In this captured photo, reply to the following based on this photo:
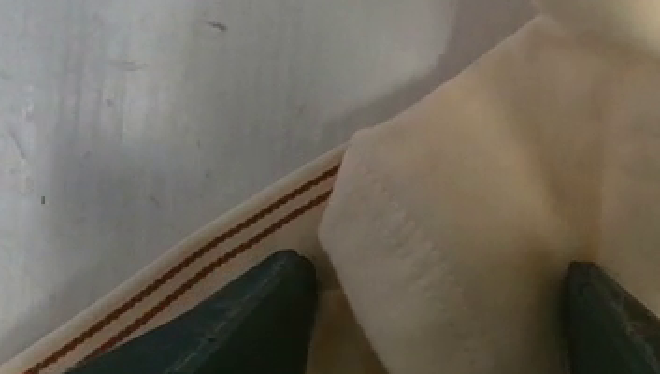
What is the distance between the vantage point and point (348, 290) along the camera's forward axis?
13.9cm

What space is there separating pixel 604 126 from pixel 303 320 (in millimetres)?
61

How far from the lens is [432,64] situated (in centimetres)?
15.6

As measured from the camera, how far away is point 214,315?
0.113 m

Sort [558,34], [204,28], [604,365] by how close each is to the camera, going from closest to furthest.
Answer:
[604,365], [558,34], [204,28]

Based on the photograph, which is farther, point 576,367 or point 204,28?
point 204,28

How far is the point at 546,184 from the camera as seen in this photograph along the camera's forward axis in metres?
0.135

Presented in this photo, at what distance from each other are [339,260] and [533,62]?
47 millimetres

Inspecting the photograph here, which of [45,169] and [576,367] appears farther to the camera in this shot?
[45,169]

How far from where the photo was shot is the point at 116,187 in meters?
0.154

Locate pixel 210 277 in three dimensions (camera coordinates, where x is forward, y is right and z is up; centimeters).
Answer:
(15.3, -2.1, -1.6)

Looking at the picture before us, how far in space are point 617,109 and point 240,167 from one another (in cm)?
7.0

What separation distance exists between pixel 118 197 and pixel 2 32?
0.034 meters

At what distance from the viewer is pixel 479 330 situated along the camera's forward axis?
13.3 centimetres

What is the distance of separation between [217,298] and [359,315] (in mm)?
27

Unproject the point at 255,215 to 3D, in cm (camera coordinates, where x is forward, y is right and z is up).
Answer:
(15.3, -1.3, -0.5)

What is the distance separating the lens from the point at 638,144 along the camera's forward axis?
4.79 inches

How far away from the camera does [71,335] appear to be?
0.506 ft

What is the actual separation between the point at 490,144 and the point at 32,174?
8.1cm

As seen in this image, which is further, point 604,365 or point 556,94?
point 556,94

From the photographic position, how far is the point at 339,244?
0.461ft

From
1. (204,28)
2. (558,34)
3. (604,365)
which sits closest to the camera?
(604,365)

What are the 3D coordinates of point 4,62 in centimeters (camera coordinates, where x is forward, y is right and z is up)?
(14.9, -5.5, 2.1)
